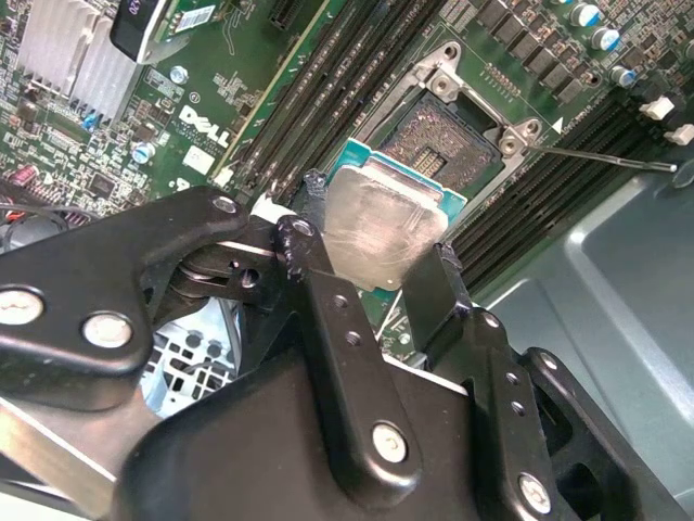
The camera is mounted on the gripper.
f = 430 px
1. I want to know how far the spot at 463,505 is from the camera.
Around 67 mm
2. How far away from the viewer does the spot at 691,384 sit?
Around 158 mm
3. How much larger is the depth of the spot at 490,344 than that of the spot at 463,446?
Around 30 mm
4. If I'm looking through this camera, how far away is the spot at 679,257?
Around 188 mm
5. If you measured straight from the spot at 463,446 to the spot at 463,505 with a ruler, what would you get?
Around 12 mm
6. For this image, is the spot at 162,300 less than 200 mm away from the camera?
Yes
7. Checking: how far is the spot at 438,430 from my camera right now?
Around 78 mm
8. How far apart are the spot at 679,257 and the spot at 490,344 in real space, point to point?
Around 139 mm
